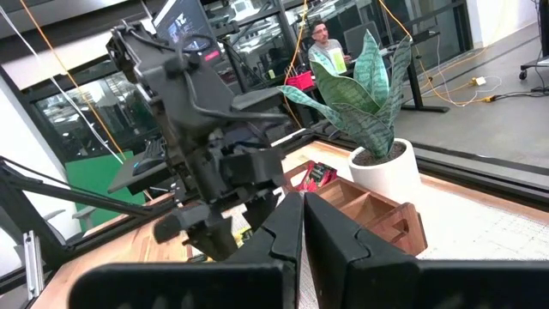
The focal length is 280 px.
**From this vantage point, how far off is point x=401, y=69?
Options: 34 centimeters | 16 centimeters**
34 centimeters

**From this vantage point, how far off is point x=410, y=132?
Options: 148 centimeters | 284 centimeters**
284 centimeters

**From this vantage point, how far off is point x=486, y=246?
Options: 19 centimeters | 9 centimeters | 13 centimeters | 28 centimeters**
28 centimeters

